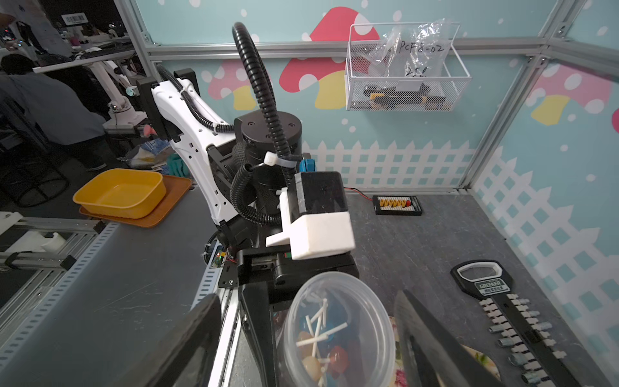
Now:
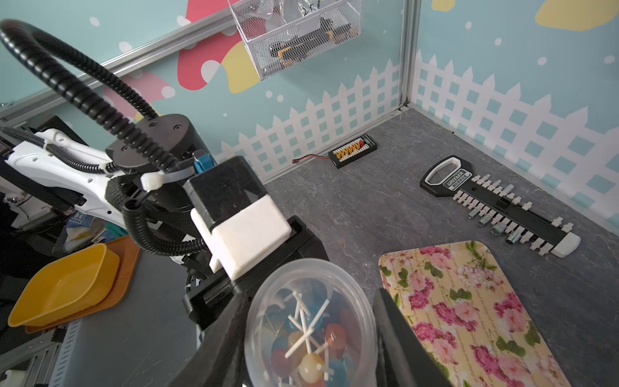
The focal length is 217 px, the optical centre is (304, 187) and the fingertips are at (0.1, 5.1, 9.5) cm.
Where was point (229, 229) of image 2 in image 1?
[313, 221]
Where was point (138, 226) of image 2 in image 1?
[241, 183]
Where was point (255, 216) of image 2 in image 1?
[333, 222]
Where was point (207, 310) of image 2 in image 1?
[249, 271]
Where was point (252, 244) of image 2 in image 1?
[325, 242]
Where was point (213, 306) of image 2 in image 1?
[253, 271]
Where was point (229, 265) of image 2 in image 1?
[301, 247]
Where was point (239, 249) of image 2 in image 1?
[315, 239]
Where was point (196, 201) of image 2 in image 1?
[299, 189]
